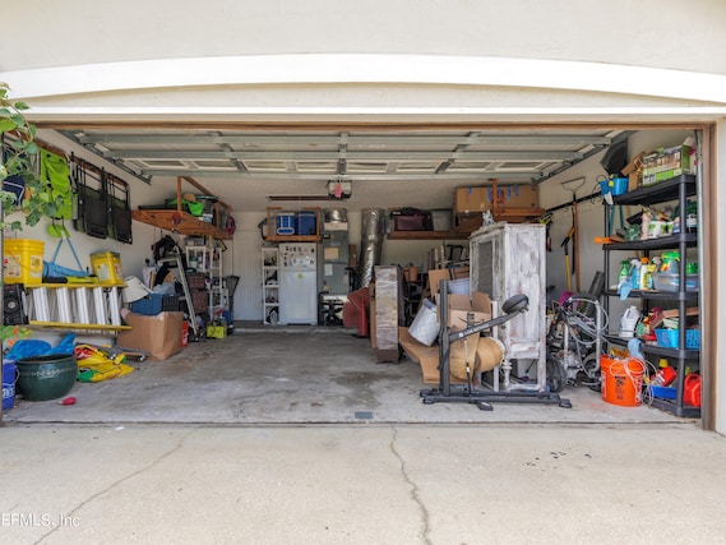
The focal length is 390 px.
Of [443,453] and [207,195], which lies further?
[207,195]

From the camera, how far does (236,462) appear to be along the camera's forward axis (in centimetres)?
233

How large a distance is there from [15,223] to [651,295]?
483 cm

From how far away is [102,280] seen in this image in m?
4.86

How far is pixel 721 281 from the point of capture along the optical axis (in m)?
2.92

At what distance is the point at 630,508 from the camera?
1.97 m

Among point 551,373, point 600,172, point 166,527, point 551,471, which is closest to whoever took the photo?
point 166,527

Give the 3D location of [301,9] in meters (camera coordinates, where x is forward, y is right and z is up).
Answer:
(2.65, -0.42, 1.79)

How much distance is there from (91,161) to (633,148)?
631cm

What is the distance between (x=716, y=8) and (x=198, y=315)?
290 inches

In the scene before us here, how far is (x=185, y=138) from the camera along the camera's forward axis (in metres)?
4.11

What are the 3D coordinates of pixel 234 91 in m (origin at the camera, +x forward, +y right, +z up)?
(2.71, -0.91, 1.27)

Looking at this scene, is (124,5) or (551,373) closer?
(124,5)

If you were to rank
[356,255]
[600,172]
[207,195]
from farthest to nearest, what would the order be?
1. [356,255]
2. [207,195]
3. [600,172]

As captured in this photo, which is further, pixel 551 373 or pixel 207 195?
pixel 207 195

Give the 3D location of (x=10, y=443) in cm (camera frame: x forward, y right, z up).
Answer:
(254, -238, -115)

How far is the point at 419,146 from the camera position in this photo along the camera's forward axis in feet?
14.6

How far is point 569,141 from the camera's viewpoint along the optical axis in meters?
4.32

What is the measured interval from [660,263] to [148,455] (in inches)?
166

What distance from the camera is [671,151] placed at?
11.0ft

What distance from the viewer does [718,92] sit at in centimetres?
280

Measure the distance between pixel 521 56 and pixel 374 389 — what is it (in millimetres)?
3066

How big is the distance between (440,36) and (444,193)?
187 inches
